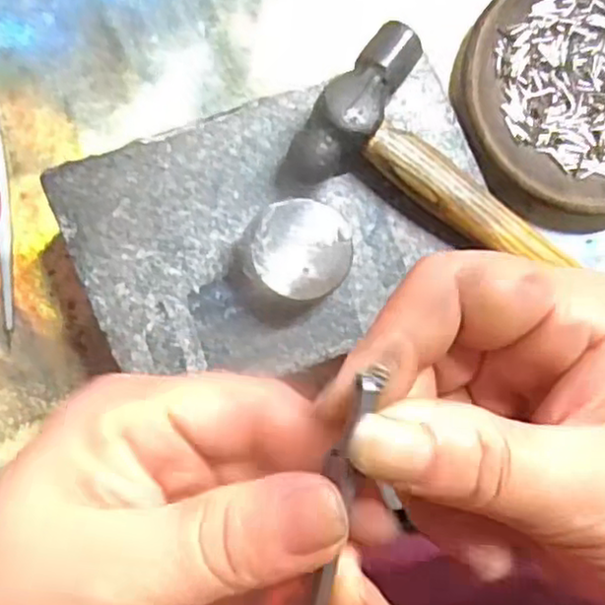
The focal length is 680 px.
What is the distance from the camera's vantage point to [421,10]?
1.064 ft

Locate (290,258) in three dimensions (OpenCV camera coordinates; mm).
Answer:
(-4, -15, 226)

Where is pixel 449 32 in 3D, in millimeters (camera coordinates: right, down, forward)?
(69, -127, 323)

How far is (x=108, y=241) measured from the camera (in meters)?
0.242

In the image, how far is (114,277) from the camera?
241 mm

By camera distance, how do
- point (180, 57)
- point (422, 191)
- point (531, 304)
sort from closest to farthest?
point (531, 304) < point (422, 191) < point (180, 57)

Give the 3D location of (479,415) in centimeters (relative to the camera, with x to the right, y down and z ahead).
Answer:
(3.7, 2.4, 14.4)

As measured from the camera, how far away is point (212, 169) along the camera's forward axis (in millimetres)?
247

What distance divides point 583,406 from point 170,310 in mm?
142

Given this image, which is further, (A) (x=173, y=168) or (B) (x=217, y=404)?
(A) (x=173, y=168)

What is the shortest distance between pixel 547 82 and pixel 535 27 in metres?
0.026

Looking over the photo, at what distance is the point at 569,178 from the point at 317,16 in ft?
0.452

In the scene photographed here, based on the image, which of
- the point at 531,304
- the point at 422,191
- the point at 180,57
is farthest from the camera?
the point at 180,57

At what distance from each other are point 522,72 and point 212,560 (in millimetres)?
265

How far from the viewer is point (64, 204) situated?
24.1 cm

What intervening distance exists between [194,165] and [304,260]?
0.057 meters

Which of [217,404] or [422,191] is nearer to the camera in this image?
[217,404]

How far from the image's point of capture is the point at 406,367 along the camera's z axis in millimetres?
156

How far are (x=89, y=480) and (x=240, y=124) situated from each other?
144 mm

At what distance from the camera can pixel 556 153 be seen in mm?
317

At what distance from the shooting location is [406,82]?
257 mm

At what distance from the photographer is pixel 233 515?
5.79 inches

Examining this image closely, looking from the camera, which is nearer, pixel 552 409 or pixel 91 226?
pixel 552 409
